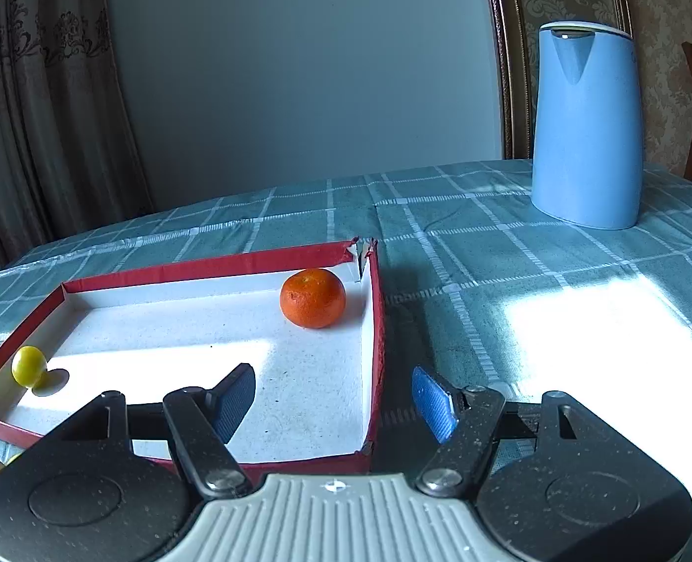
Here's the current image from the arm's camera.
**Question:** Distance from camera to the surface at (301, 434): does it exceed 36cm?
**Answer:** no

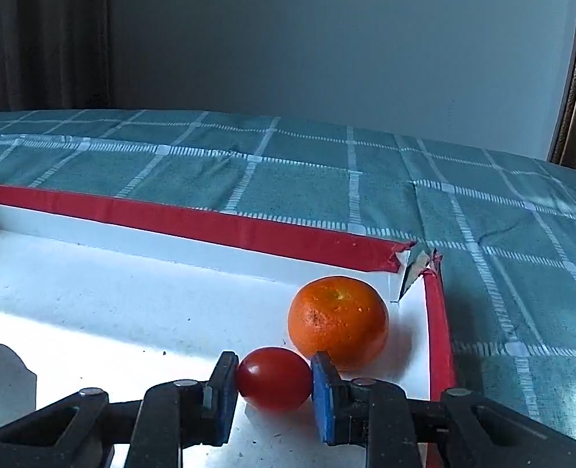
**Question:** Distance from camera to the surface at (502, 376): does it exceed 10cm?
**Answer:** yes

